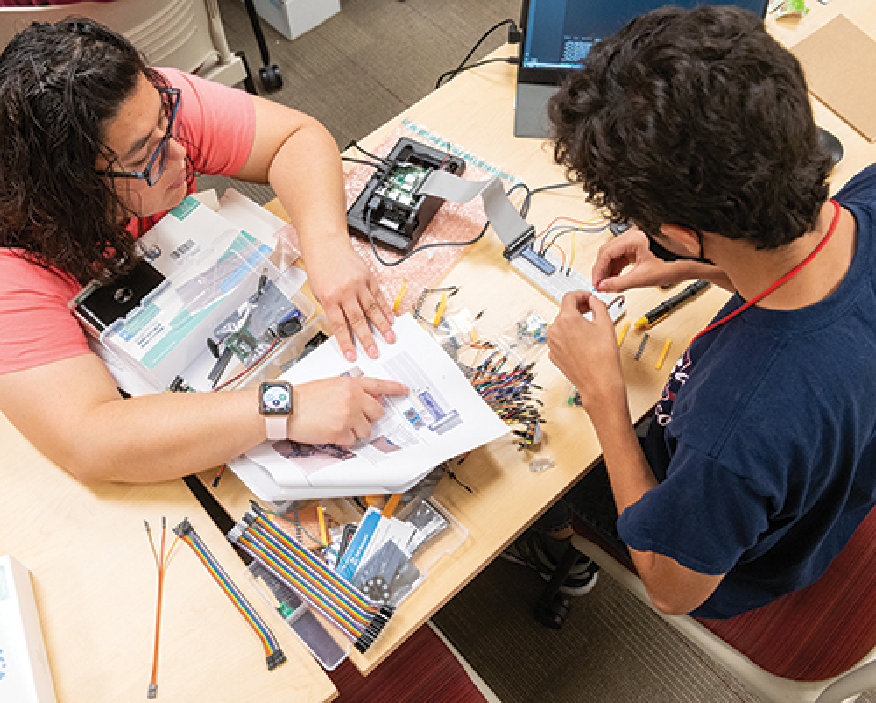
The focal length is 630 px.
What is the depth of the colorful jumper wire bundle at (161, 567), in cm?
102.1
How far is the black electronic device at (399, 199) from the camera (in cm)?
132.0
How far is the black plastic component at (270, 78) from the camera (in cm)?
260.1
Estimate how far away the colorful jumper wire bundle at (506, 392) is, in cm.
112.8
